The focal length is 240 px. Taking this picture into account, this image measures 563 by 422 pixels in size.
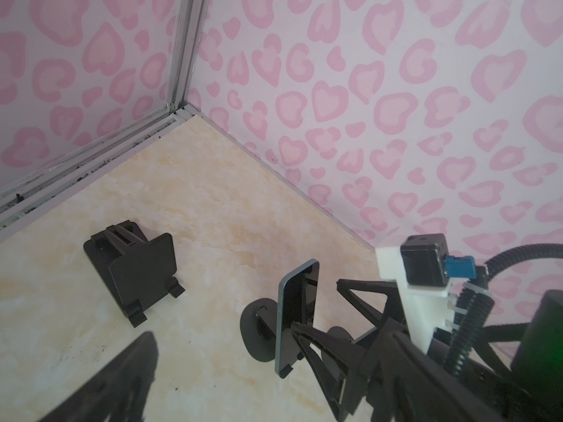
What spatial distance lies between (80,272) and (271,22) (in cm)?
47.7

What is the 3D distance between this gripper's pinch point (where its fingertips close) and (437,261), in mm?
137

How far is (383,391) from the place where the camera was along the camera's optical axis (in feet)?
0.63

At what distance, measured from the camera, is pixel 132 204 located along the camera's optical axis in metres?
0.36

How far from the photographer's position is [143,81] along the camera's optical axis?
1.492ft

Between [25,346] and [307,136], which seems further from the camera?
[307,136]

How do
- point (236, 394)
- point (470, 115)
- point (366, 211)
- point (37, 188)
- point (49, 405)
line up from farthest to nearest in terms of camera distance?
1. point (366, 211)
2. point (470, 115)
3. point (37, 188)
4. point (236, 394)
5. point (49, 405)

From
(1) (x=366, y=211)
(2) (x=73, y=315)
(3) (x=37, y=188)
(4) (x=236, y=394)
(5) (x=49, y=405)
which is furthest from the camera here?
(1) (x=366, y=211)

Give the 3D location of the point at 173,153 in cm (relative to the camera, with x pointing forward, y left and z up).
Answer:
(45.3, 21.4, 10.6)

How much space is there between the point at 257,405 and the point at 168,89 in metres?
0.60

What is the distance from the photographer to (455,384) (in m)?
0.07

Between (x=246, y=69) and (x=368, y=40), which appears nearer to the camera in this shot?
(x=368, y=40)

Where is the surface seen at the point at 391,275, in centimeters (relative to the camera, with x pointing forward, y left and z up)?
(18.9, -8.5, -4.7)

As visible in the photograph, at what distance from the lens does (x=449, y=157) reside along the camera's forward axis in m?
0.46

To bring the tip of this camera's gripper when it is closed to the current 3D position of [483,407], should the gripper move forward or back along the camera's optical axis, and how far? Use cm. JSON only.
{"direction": "back", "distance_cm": 3.2}

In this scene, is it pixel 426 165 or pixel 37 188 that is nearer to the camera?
pixel 37 188

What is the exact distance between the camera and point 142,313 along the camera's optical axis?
28.5 cm

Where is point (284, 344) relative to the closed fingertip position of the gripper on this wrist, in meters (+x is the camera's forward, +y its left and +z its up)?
(0.205, -0.009, -0.107)

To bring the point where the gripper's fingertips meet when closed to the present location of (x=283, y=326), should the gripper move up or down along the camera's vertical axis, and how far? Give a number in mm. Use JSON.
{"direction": "down", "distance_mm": 79}

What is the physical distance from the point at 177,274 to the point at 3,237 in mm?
206

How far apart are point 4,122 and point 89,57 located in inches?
5.40

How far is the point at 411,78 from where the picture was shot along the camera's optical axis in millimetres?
408

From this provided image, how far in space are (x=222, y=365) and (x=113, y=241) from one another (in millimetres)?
209

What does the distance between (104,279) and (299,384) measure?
30.6 cm

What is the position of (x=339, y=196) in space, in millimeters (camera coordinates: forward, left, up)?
(586, -139, 32)

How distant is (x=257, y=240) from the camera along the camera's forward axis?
447 millimetres

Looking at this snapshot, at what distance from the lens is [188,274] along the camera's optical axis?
1.156 ft
